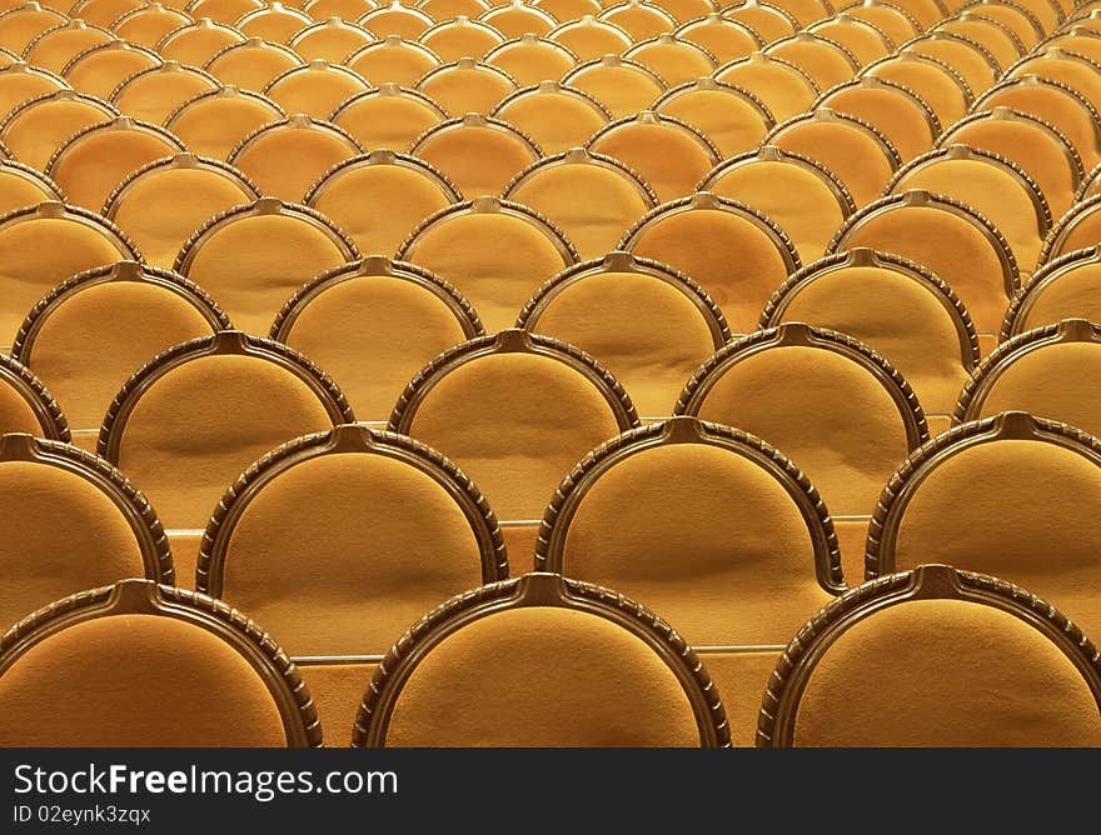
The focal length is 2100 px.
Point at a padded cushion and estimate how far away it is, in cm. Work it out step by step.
Pixel: (542, 688)
Endpoints: (404, 688), (682, 688)
Size in the image = 682 − 404 = 278 px
Physical size ≈ 37.0 cm
Depth = focal length × physical size ÷ size in the image = 2100 × 37.0 ÷ 278 = 279.5 cm
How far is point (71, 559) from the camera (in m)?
3.261
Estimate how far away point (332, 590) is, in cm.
328.4
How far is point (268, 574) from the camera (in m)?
3.282
